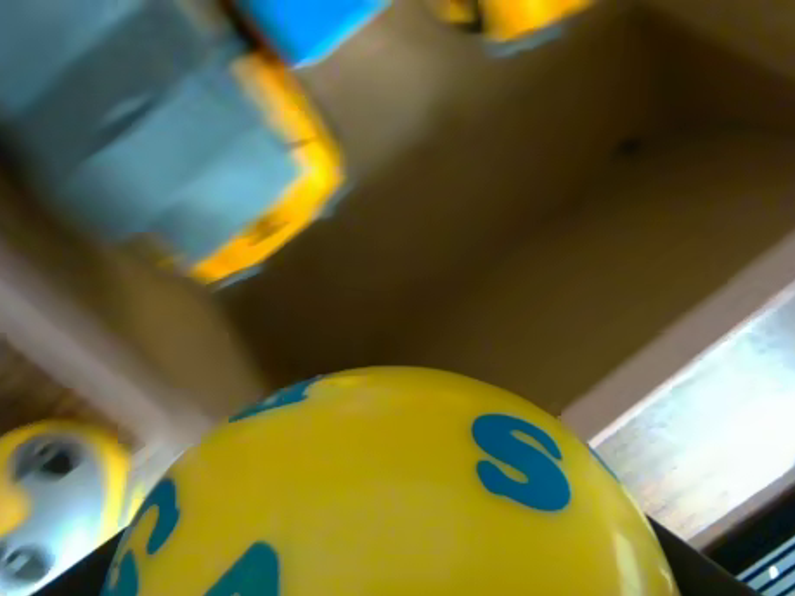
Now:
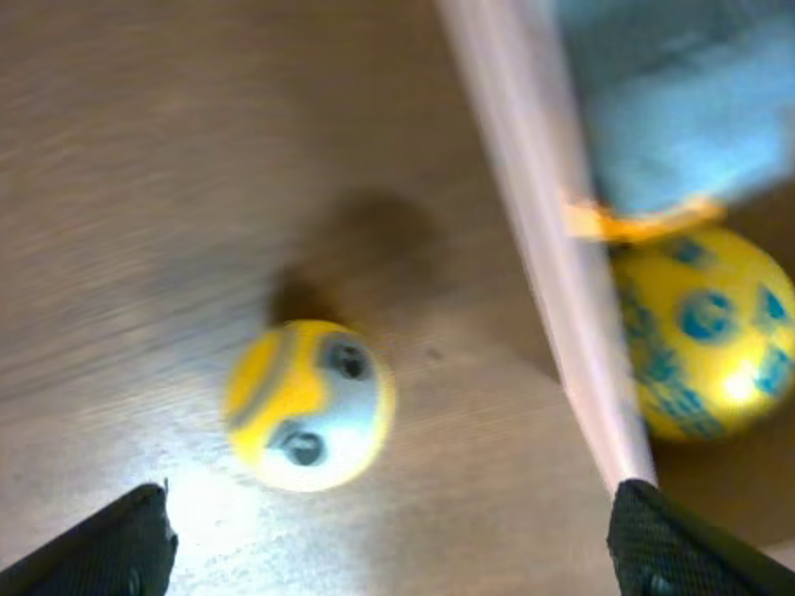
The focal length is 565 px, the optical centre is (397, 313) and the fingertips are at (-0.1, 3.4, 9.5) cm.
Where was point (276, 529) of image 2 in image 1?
out of view
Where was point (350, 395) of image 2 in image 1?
[64, 492]
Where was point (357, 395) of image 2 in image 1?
[74, 487]
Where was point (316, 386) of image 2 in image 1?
[16, 499]
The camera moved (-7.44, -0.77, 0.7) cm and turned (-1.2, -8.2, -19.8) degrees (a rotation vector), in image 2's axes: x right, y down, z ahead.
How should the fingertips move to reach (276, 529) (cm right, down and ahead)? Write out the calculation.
Same point in image 1: out of view, so can't triangulate
Depth ≈ 27.0 cm
Right of the camera = (x − centre x) × depth ÷ focal length = (276 − 397) × 27.0 ÷ 565 = -5.8 cm
Down from the camera = (y − centre y) × depth ÷ focal length = (529 − 313) × 27.0 ÷ 565 = 10.3 cm
From the fingertips = (right, down, depth) − fingertips = (-5.8, 10.3, 27.0) − (-0.1, 3.4, 9.5) = (-5.7, 6.9, 17.5) cm
If I closed now, would that point be between the fingertips? no
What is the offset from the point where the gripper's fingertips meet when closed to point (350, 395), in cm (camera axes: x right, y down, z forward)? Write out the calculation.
Same point in image 1: (64, 492)
Lens distortion: small
Corrected for the turn = (64, 492) rotated by (1.2, 8.2, 19.8) degrees = (130, 366)
Parallax in x = 130 − 350 = -220 px
Pixels from centre = 130 − 397 = -267 px
Depth = (focal length × move right − pixels from centre × move ahead) ÷ parallax = (565 × (-7.44) − (-267) × 0.7) ÷ (-220) = (-4203.6 − (-186.9)) ÷ (-220) = -4016.7 ÷ (-220) = 18.3 cm
Right of the camera = (x − centre x) × depth ÷ focal length = (350 − 397) × 18.3 ÷ 565 = -1.5 cm
Down from the camera = (y − centre y) × depth ÷ focal length = (395 − 313) × 18.3 ÷ 565 = 2.7 cm
From the fingertips = (right, down, depth) − fingertips = (-1.5, 2.7, 18.3) − (-0.1, 3.4, 9.5) = (-1.4, -0.7, 8.8) cm
If I closed now, would that point be between the fingertips? no
